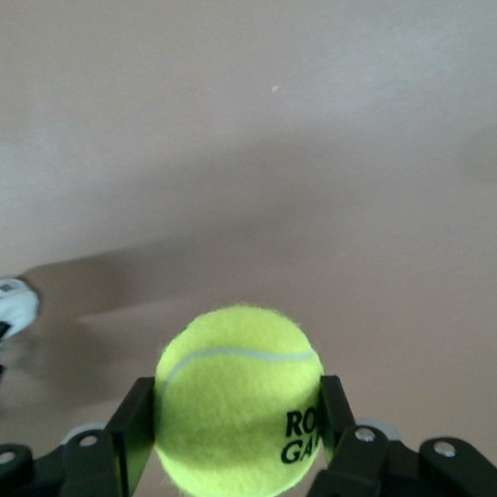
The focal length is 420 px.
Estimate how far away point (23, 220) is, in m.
0.55
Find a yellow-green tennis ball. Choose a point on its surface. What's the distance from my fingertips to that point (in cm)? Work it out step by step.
Where the fingertips would meet: pixel (238, 393), depth ≈ 16.4 cm
Yellow-green tennis ball: pixel (237, 379), depth ≈ 13.0 cm
Forward = object depth − fingertip depth = 13.0 − 16.4 = -3.4 cm
Right of the fingertips ≈ 0.2 cm
Down from the fingertips ≈ -1.7 cm
Distance = √(forward² + right² + down²) = √((-3.4)² + 0.2² + (-1.7)²) = 3.8 cm
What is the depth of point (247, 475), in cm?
12.7
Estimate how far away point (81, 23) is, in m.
0.47
